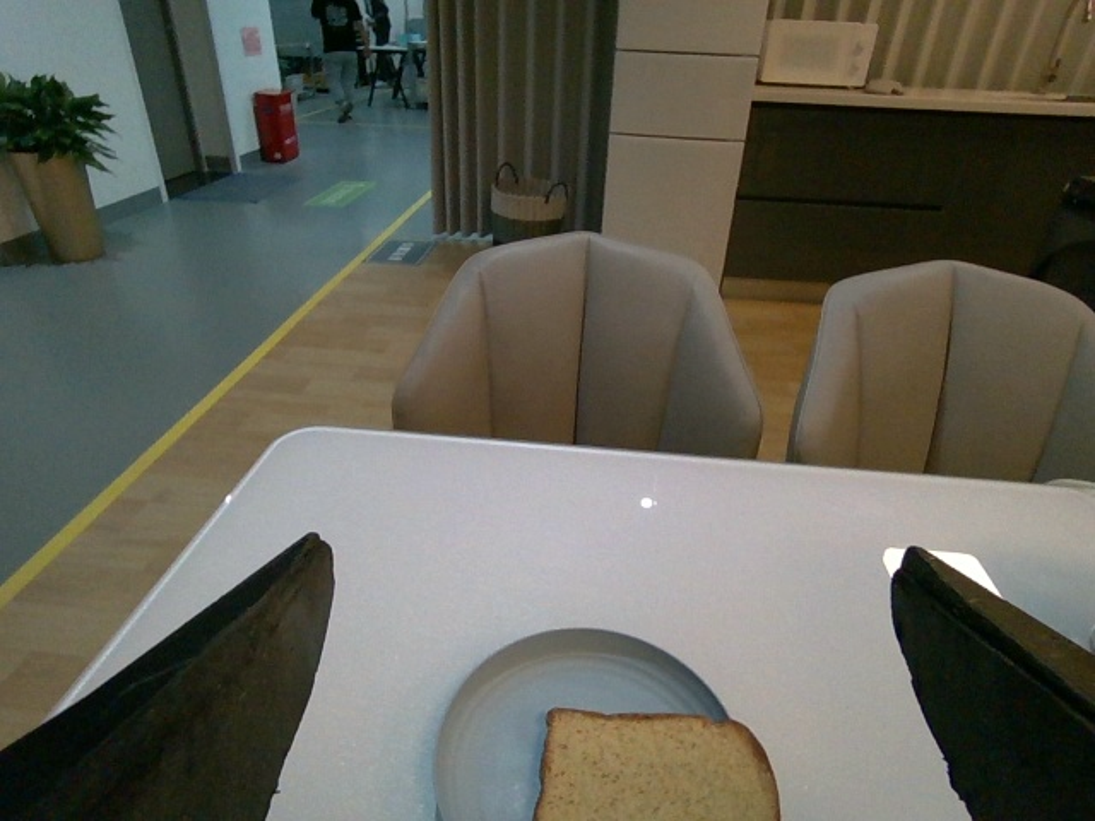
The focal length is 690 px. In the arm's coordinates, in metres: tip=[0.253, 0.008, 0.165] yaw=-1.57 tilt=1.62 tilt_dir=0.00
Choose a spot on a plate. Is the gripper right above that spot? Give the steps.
Plate: at (603, 671)
Spot straight below the gripper: below the picture
Offset right in the picture ≈ 0.044 m
Offset up in the picture ≈ 0.275 m
Picture right, in the arm's axes = (cos(yaw), sin(yaw)) = (cos(-1.57), sin(-1.57)) = (0.001, -1.000)
Picture up, in the arm's axes = (-sin(yaw), cos(yaw)) = (1.000, 0.001)
Move = offset right × picture right + offset up × picture up = 0.044 × (0.001, -1.000) + 0.275 × (1.000, 0.001) = (0.275, -0.044) m
Goal = tip + move = (0.253, 0.008) + (0.275, -0.044) = (0.528, -0.036) m
Length of the move = √(0.275² + (-0.044)²) = 0.278 m
Lined up (within 0.02 m)? 0.278 ≥ 0.02, so no
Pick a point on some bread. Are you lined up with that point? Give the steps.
Bread: at (681, 768)
Spot straight below the gripper: below the picture
Offset right in the picture ≈ 0.082 m
Offset up in the picture ≈ 0.183 m
Picture right, in the arm's axes = (cos(yaw), sin(yaw)) = (cos(-1.57), sin(-1.57)) = (0.001, -1.000)
Picture up, in the arm's axes = (-sin(yaw), cos(yaw)) = (1.000, 0.001)
Move = offset right × picture right + offset up × picture up = 0.082 × (0.001, -1.000) + 0.183 × (1.000, 0.001) = (0.183, -0.082) m
Goal = tip + move = (0.253, 0.008) + (0.183, -0.082) = (0.436, -0.074) m
Length of the move = √(0.183² + (-0.082)²) = 0.201 m
Lined up (within 0.02 m)? 0.201 ≥ 0.02, so no
